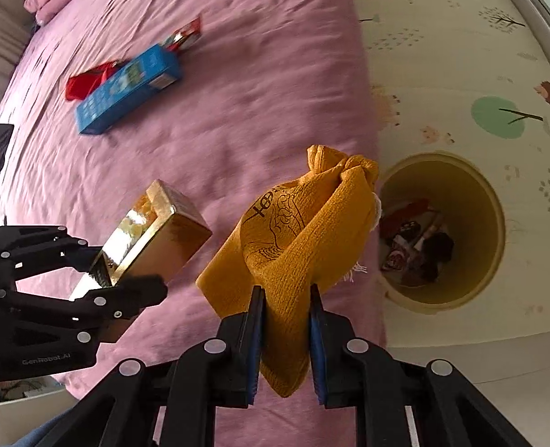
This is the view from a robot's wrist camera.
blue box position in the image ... <130, 87>
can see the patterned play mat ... True
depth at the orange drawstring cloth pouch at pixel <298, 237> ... 125 mm
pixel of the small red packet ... <187, 35>
